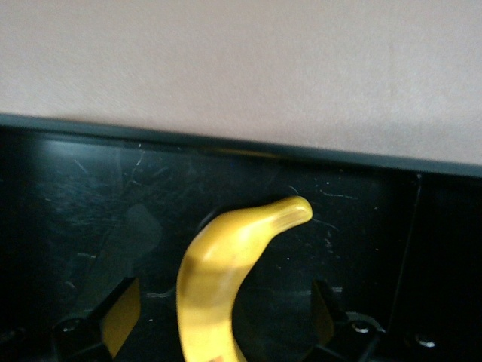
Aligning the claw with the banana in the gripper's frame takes 1 millimeter to the left and 24 millimeters up.
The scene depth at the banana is 164 millimeters.
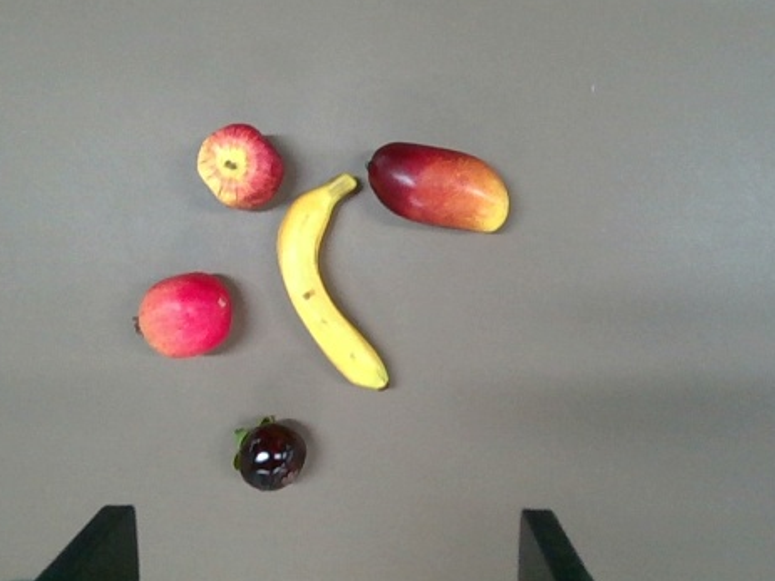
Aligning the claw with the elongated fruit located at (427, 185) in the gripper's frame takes 57 millimeters to the right and 120 millimeters up.
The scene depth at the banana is 563 millimeters.
